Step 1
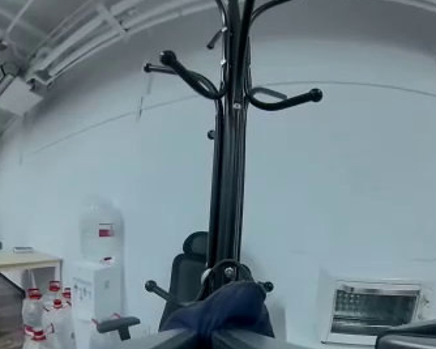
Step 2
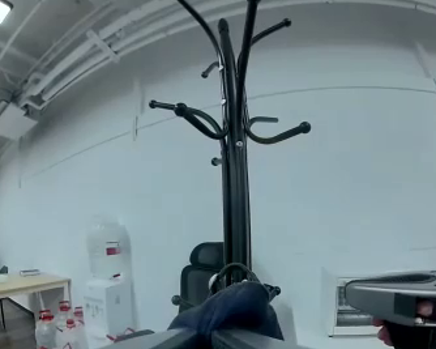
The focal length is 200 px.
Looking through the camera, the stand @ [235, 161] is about 0.37 metres away.
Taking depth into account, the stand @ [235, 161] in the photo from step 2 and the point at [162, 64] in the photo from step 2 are 2.06 metres apart.
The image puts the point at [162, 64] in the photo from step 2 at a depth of 2.00 metres.
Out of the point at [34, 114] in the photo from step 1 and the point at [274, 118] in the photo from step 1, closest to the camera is the point at [274, 118] in the photo from step 1.
